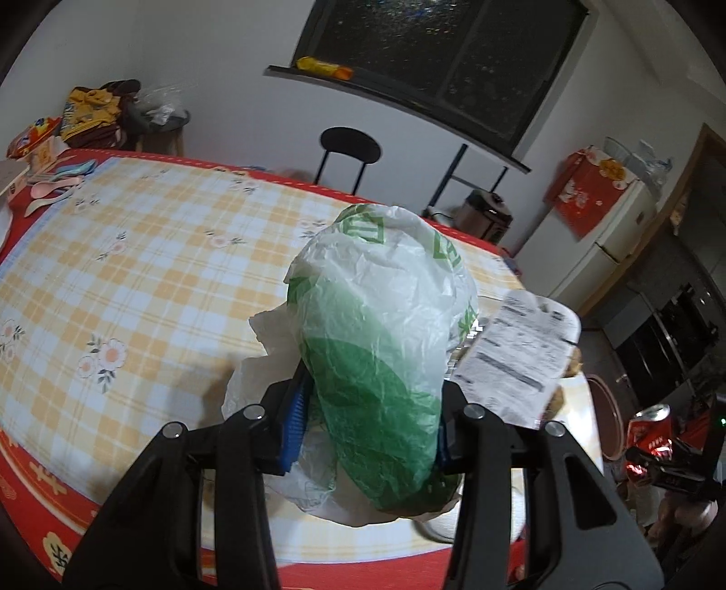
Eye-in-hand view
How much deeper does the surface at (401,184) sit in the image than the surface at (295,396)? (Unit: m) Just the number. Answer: 1.37
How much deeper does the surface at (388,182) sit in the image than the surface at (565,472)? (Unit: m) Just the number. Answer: 1.39
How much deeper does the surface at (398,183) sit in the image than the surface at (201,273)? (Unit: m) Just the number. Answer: 1.12
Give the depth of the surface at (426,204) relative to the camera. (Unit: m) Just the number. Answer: 1.58
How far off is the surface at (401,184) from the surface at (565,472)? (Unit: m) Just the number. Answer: 1.55
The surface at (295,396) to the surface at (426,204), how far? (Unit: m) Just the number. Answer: 1.64
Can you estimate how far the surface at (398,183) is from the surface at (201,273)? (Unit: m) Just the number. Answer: 1.32
